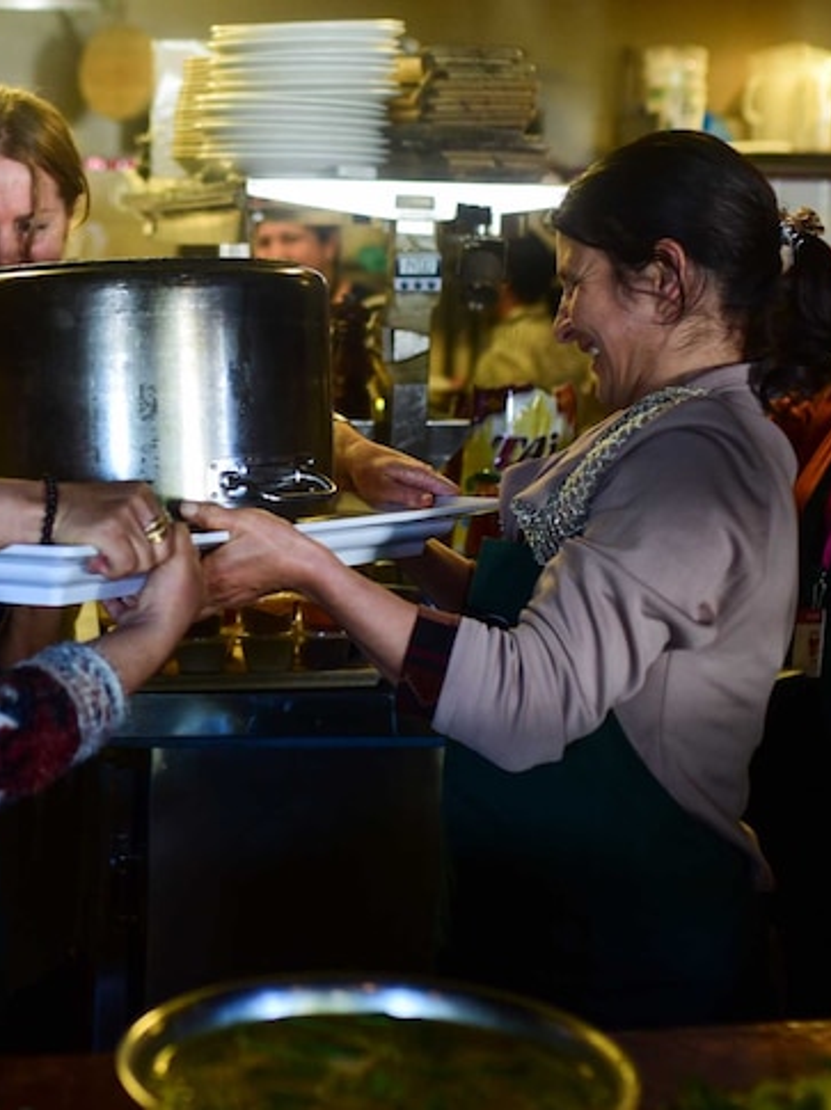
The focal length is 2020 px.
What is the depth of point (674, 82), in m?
7.473
